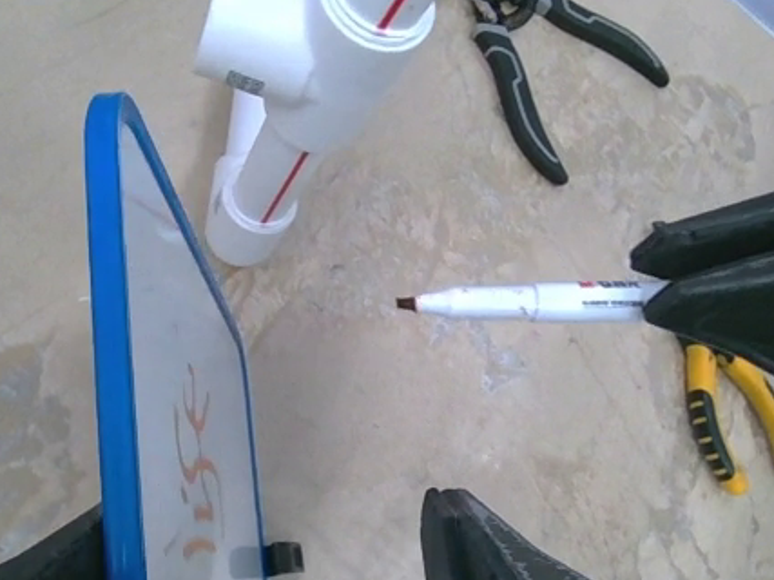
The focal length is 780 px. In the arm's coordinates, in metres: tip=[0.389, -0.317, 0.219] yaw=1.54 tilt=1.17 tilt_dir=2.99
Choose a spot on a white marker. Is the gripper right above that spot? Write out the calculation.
White marker: pixel (532, 301)
Spot straight below the gripper: (179, 572)
Gap right in the picture ≈ 0.060 m
Gap up in the picture ≈ 0.052 m
Picture right, in the arm's axes = (cos(yaw), sin(yaw)) = (cos(1.54), sin(1.54)) = (0.031, 1.000)
Picture up, in the arm's axes = (-sin(yaw), cos(yaw)) = (-1.000, 0.031)
Move = gap right × picture right + gap up × picture up = 0.060 × (0.031, 1.000) + 0.052 × (-1.000, 0.031) = (-0.050, 0.062) m
Goal = tip + move = (0.389, -0.317) + (-0.050, 0.062) = (0.339, -0.255) m
Distance to move = √((-0.050)² + 0.062²) = 0.080 m
Lined up (within 0.02 m)? 0.080 ≥ 0.02, so no
